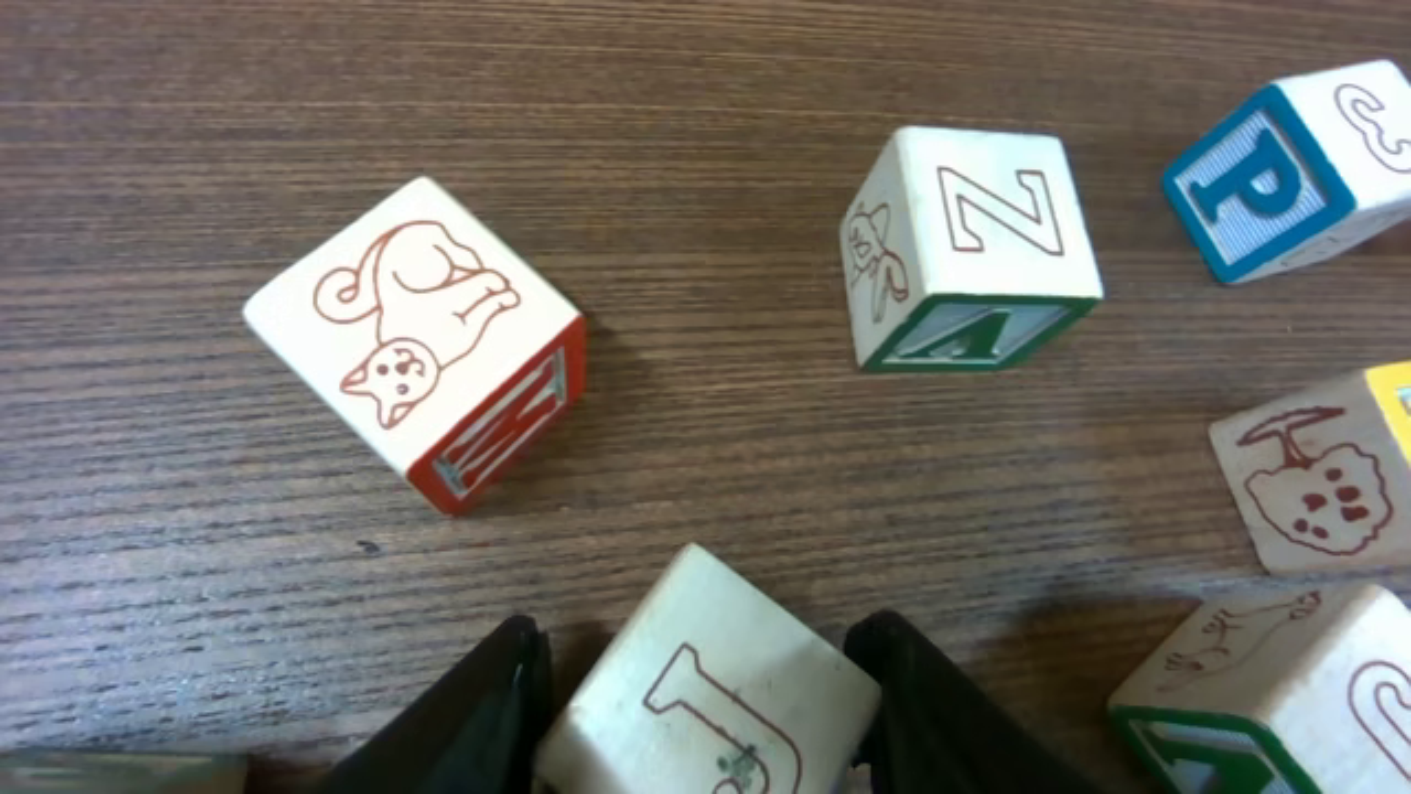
Tell me if the plain-faced cube near (966,250) is wider than 90 mm. -> no
what is distance between the pale wooden cube near (722,704) and the plain-faced cube near (966,250)
No need to be exact. -> 74 mm
I'm trying to figure out if the pale wooden cube near (722,704) or the plain-faced cube near (966,250) is closer to the camera. Which? -> the pale wooden cube
